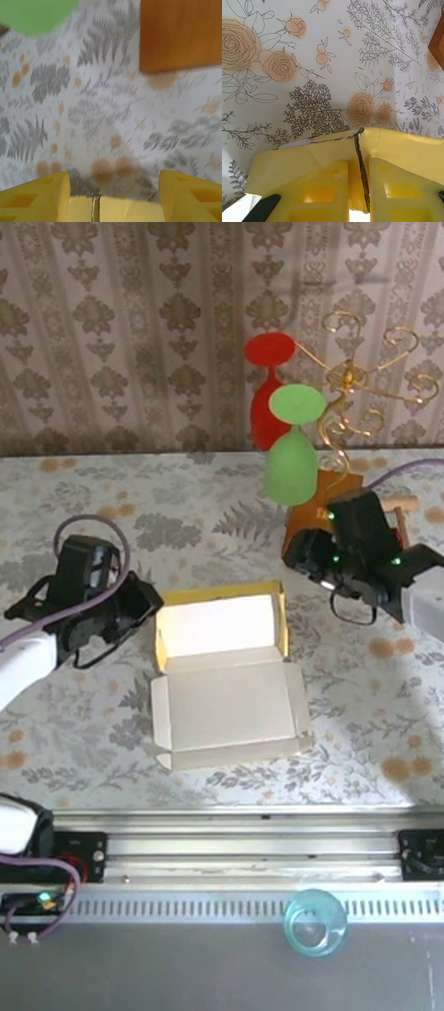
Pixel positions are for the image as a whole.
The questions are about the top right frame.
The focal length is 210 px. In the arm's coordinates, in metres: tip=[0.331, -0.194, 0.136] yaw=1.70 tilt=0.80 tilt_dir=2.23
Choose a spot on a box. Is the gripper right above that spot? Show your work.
Box: pixel (434, 158)
Spot straight below the gripper: (268, 125)
Offset right in the image ≈ 0.055 m
Offset up in the image ≈ -0.007 m
Image right, in the arm's axes = (cos(yaw), sin(yaw)) = (cos(1.70), sin(1.70)) = (-0.129, 0.992)
Image up, in the arm's axes = (-sin(yaw), cos(yaw)) = (-0.992, -0.129)
Move = offset right * image right + offset up * image up = 0.055 * (-0.129, 0.992) + (-0.007) * (-0.992, -0.129) = (0.000, 0.055) m
Target = tip + move = (0.331, -0.194) + (0.000, 0.055) = (0.331, -0.139) m
Distance to move = sqrt(0.000^2 + 0.055^2) = 0.055 m
Lined up (within 0.02 m)? 0.055 >= 0.02, so no
